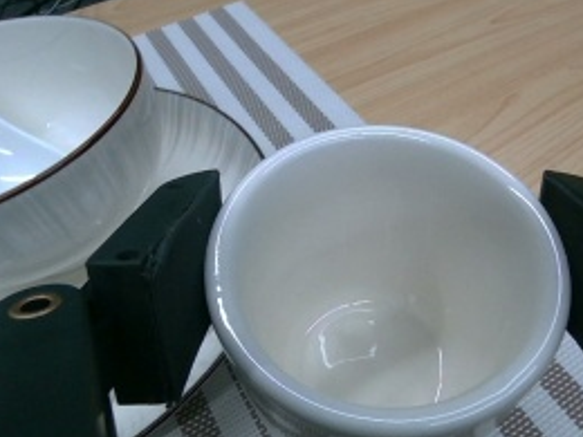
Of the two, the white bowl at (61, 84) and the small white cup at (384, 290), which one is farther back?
The white bowl
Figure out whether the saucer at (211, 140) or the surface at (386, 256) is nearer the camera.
The surface at (386, 256)
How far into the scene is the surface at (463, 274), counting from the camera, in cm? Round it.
Roughly 11 centimetres
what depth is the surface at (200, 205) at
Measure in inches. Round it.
Roughly 4 inches
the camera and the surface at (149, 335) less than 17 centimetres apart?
Yes
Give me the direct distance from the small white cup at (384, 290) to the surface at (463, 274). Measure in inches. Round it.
Roughly 1 inch
